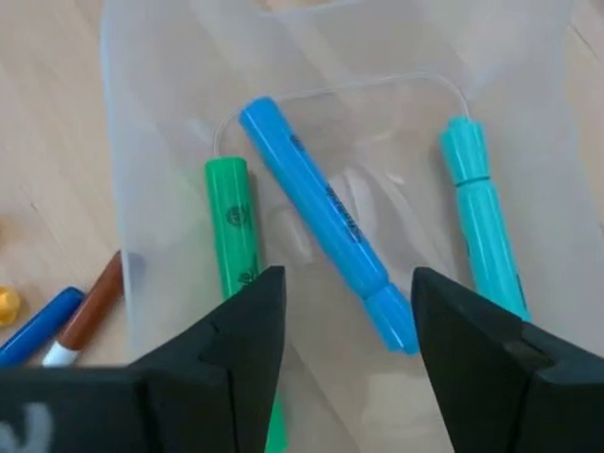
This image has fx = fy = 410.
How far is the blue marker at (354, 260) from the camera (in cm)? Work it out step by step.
Actual size ≈ 11.7 cm
Edge pixels: (249, 103), (416, 352)
Apparent size = √((416 − 249)² + (352 − 103)²) = 300 px
Distance from the camera = focal length × actual size ÷ apparent size = 410 × 11.7 ÷ 300 = 16.0 cm
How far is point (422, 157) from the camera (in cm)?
18.3
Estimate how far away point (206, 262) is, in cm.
17.8
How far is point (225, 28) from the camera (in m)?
0.200
